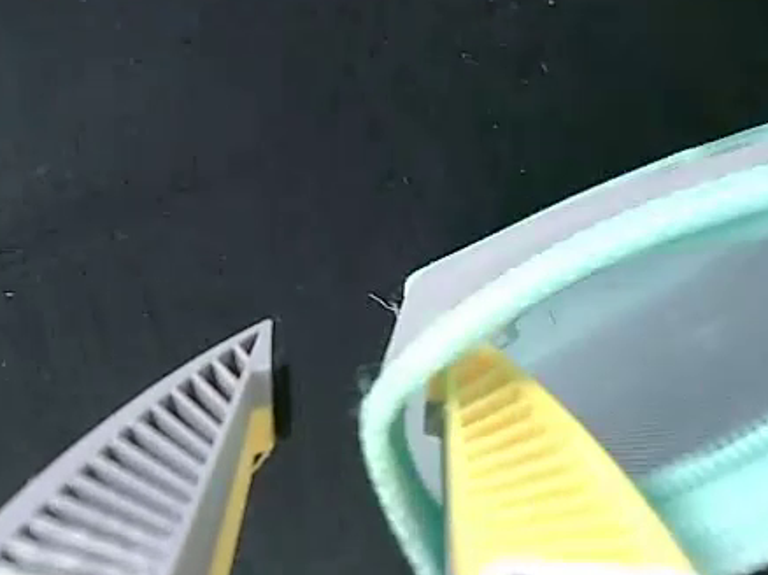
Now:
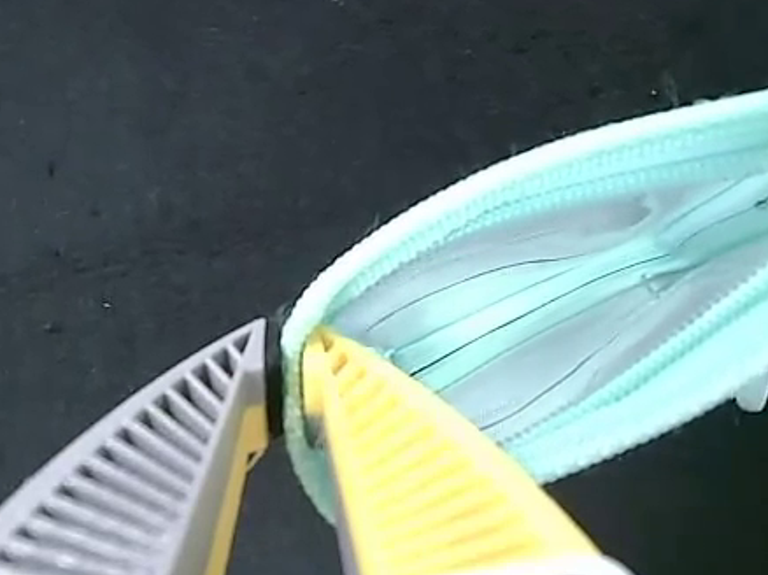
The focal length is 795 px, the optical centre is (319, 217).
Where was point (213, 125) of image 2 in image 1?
[96, 89]
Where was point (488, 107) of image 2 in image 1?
[384, 38]
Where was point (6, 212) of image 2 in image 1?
out of view
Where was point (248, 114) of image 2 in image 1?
[132, 73]
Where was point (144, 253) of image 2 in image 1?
[41, 235]
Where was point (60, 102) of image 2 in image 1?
out of view
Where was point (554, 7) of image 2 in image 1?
out of view
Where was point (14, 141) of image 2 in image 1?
out of view
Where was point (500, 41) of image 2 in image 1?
out of view
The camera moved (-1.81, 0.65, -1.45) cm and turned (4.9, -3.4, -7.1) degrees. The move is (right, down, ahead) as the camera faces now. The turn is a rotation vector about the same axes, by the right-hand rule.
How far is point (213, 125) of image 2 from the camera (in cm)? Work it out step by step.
In image 1: (96, 89)
Lens distortion: small
Corrected for the turn = (96, 89) rotated by (-4.9, 3.4, 7.1) degrees = (161, 136)
Parallax in x = 161 - 213 = -52 px
Pixels from centre = 161 - 319 = -158 px
Depth = (focal length * move right - pixels from centre * move ahead) / parallax = (795 * (-1.81) - (-158) * (-1.45)) / (-52) = (-1438.95 - 229.1) / (-52) = -1668.05 / (-52) = 32.1 cm
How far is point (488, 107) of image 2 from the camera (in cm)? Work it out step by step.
In image 1: (384, 38)
Lens distortion: small
Corrected for the turn = (384, 38) rotated by (-4.9, 3.4, 7.1) degrees = (448, 119)
Parallax in x = 448 - 488 = -40 px
Pixels from centre = 448 - 319 = 129 px
Depth = (focal length * move right - pixels from centre * move ahead) / parallax = (795 * (-1.81) - 129 * (-1.45)) / (-40) = (-1438.95 - (-187.05)) / (-40) = -1251.9 / (-40) = 31.3 cm
